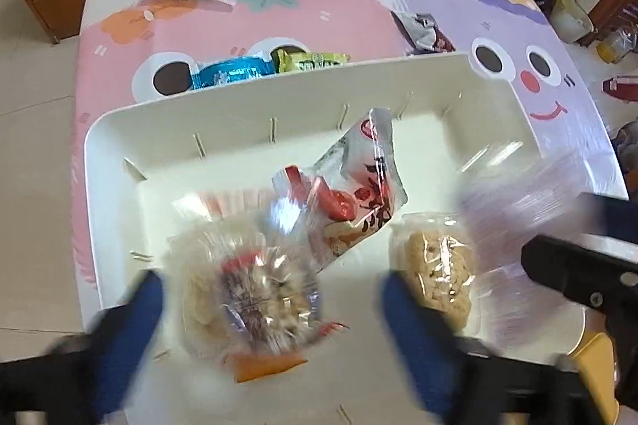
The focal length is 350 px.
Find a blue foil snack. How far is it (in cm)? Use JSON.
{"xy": [241, 68], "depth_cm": 29.0}
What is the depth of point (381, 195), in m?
0.221
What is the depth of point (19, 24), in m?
1.184
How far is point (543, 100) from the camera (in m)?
0.320
